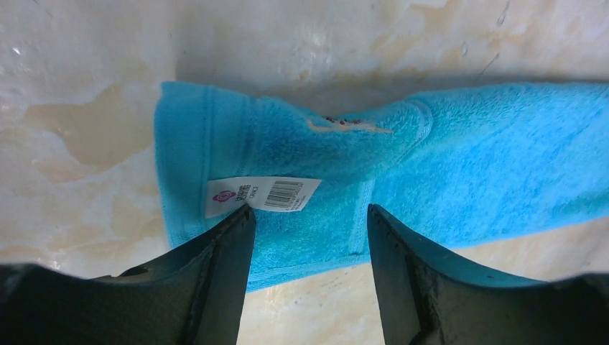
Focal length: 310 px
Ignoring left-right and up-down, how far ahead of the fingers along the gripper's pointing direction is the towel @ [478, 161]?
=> 1.8 inches
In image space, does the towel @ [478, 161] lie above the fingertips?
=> yes
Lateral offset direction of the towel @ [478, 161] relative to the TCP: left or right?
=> right
